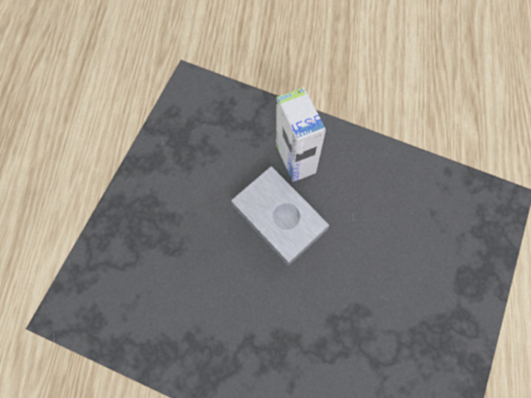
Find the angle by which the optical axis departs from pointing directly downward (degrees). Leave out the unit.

18

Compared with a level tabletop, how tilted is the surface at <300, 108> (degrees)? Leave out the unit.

0

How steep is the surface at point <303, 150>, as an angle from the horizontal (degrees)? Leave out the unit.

90

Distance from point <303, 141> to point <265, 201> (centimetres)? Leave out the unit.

8.0

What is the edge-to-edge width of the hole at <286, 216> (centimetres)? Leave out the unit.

2.4

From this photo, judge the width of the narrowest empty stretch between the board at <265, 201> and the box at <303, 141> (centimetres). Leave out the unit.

0.9

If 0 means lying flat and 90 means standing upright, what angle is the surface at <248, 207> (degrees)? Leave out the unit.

1

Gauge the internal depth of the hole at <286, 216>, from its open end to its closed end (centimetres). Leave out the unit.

1.3

